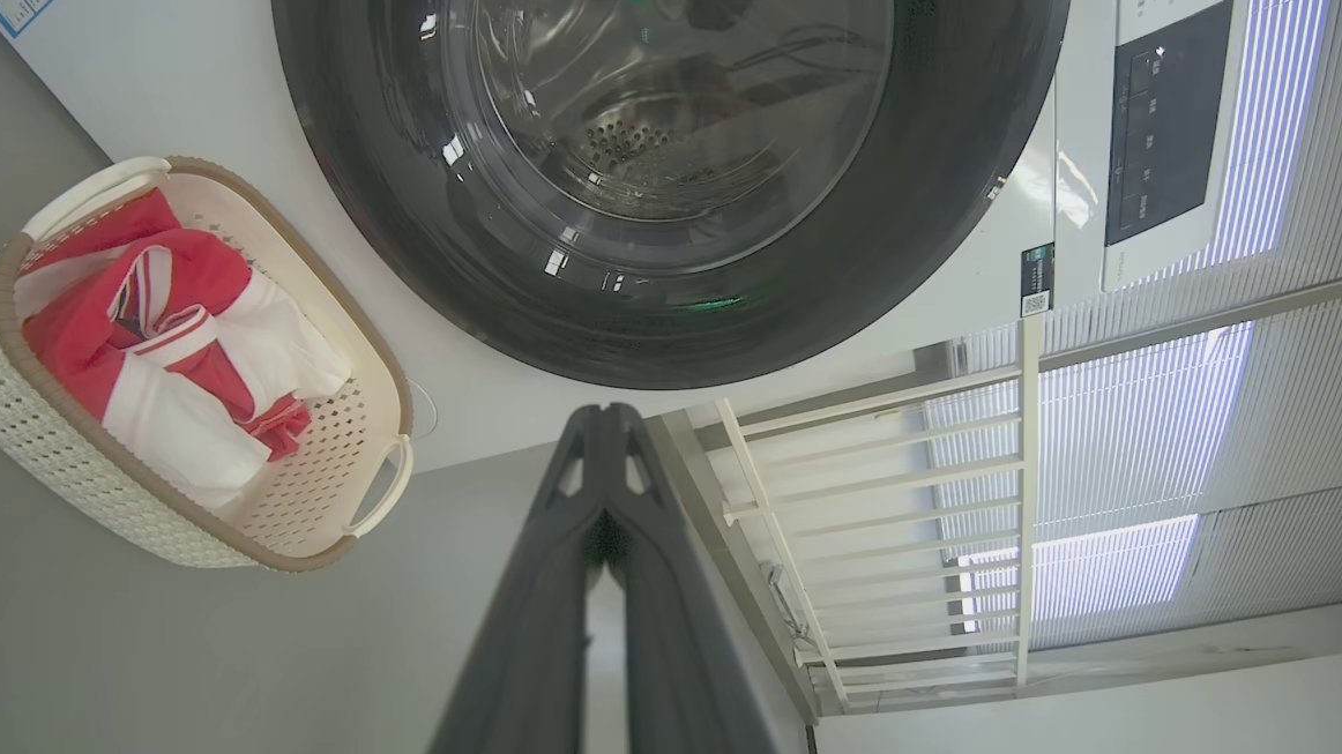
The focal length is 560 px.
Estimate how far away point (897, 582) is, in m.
2.33
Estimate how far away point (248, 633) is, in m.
0.49
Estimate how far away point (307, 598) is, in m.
0.56
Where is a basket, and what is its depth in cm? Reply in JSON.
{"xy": [286, 527], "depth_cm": 47.5}
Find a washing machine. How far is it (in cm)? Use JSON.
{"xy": [681, 163], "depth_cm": 44.8}
